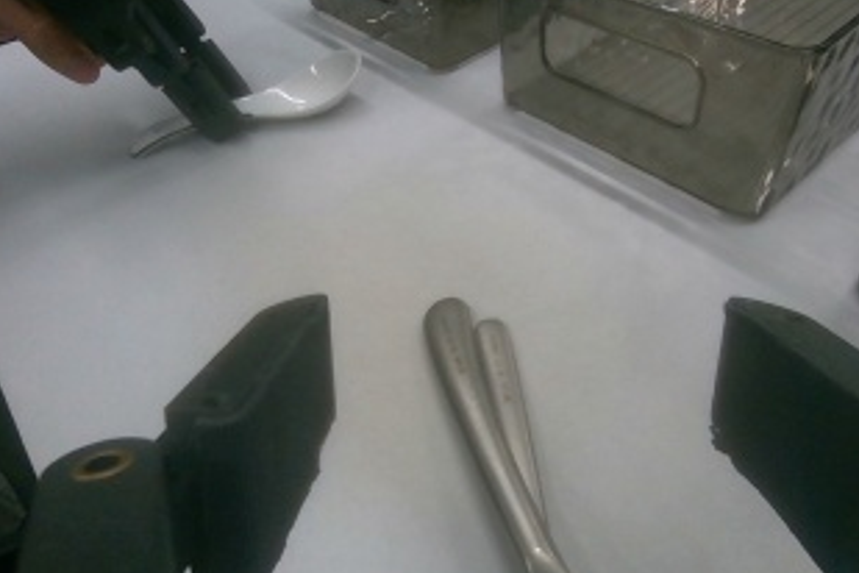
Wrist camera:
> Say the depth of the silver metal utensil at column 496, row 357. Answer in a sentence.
From where the picture was taken, the silver metal utensil at column 496, row 357 is about 217 mm away.
